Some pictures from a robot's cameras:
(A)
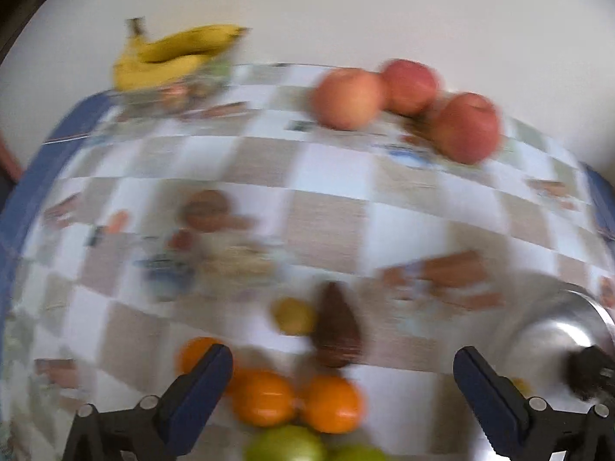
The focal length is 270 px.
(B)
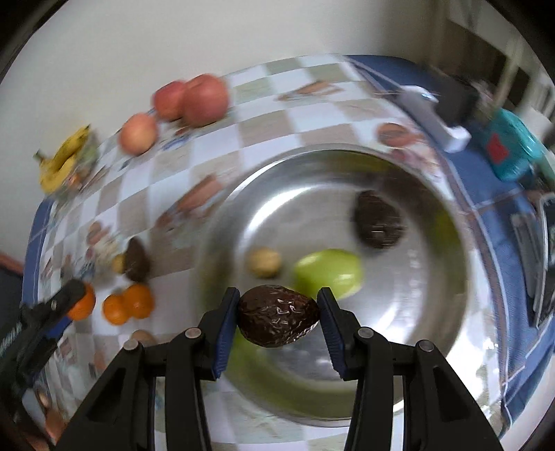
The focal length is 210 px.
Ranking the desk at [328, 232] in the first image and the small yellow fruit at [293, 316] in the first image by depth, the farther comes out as the desk.
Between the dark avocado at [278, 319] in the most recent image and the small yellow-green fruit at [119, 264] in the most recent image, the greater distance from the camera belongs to the small yellow-green fruit.
